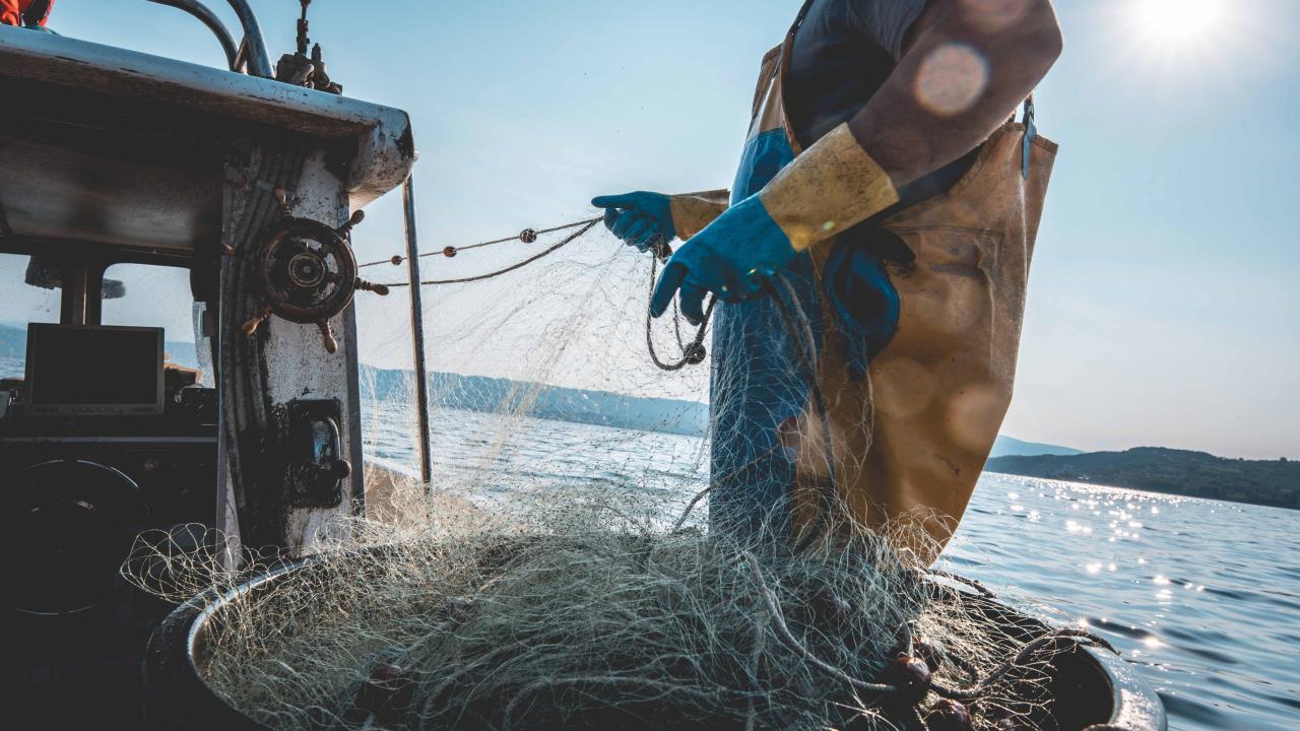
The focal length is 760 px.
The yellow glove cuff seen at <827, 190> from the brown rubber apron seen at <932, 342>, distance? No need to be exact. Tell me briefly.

That's roughly 218 mm.

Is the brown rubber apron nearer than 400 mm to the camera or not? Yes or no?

no

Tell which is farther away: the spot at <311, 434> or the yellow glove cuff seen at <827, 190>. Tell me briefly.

The more distant is the spot at <311, 434>.

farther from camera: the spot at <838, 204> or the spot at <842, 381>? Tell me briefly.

the spot at <842, 381>

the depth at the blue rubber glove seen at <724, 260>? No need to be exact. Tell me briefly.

Depth: 822 mm.

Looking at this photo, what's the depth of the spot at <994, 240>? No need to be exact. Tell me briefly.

The camera is 852 mm from the spot at <994, 240>.

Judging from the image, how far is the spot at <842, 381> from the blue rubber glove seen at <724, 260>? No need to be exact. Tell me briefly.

Somewhere around 236 mm.

